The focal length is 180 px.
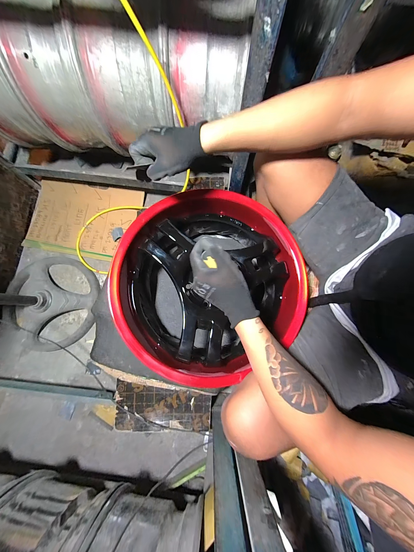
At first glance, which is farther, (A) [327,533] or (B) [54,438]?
(B) [54,438]

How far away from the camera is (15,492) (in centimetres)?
45.3

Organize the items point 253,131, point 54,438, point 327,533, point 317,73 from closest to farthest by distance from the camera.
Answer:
point 253,131 < point 317,73 < point 327,533 < point 54,438

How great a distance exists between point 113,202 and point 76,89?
0.455 metres

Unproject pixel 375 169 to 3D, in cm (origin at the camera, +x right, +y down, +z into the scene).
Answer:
(59.3, -37.3, 64.9)

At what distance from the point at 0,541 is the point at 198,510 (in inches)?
16.18

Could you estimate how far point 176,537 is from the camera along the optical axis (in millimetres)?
397

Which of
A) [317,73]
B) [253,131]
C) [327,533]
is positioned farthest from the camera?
[327,533]

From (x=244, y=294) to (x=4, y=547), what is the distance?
0.692 metres

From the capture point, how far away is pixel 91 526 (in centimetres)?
39.3

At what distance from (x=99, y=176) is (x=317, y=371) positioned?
39.14 inches

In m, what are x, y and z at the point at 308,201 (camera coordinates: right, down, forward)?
(0.219, -0.160, 0.397)

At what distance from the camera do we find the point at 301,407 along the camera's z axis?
0.260m

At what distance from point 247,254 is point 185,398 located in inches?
20.11

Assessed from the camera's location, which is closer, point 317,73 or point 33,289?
point 317,73

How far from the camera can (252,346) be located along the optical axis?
29.3 centimetres

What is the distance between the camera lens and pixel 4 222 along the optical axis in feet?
2.660

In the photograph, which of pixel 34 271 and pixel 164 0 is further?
pixel 34 271

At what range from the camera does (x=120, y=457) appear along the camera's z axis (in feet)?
2.402

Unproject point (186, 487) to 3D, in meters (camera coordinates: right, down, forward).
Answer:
(-0.073, 0.763, 0.664)

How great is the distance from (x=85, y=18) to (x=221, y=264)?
663 mm

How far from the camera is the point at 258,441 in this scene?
0.983 ft

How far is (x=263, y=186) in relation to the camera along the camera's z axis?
44.1cm
